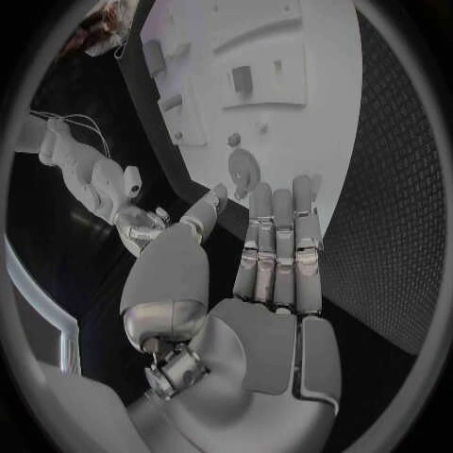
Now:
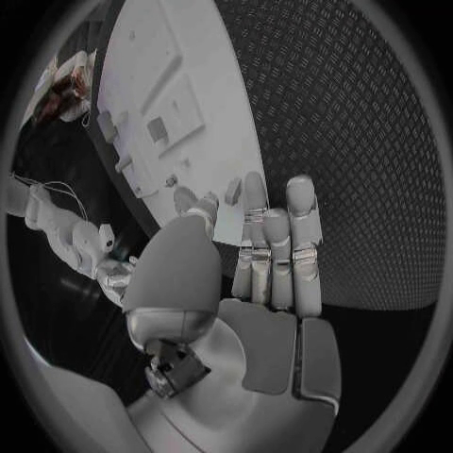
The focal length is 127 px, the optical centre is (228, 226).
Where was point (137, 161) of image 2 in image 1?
[187, 105]
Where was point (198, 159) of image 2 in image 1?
[280, 133]
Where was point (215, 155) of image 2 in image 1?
[304, 138]
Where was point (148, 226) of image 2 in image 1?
[175, 176]
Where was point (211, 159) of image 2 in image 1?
[297, 140]
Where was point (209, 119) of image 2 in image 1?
[313, 103]
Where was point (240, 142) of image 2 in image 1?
[335, 142]
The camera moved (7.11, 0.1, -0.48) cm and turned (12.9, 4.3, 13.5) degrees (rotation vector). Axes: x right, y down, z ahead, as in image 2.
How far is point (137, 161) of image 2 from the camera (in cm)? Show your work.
Match in image 1: (187, 105)
Lens distortion: too large to triangulate
Depth by eye: about 20.8 cm
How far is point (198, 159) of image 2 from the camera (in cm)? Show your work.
Match in image 1: (280, 133)
Lens distortion: too large to triangulate
Depth by eye: about 15.4 cm
